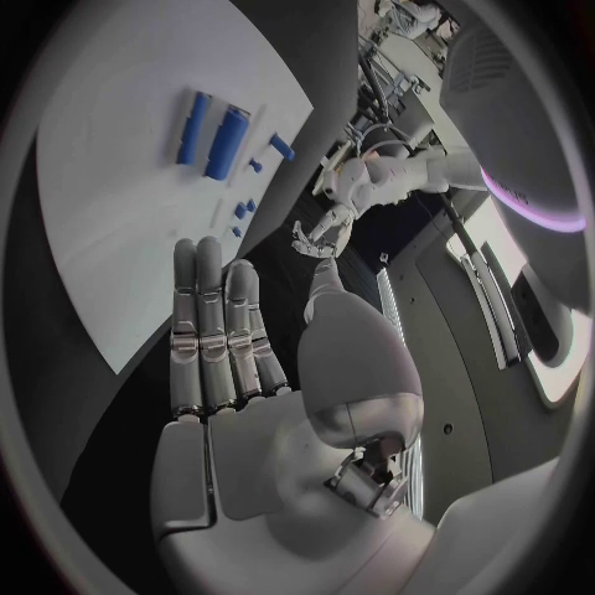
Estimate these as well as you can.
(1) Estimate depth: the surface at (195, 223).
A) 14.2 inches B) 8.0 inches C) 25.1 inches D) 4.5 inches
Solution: B
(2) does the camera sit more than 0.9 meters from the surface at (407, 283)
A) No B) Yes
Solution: B
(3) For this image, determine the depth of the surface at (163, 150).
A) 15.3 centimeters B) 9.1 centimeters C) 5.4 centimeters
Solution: B
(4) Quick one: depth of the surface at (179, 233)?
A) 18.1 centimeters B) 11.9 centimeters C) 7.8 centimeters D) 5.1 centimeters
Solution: A
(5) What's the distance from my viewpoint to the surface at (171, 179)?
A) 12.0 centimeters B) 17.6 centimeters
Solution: A
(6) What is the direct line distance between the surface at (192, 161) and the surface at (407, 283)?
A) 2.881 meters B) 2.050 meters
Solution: A
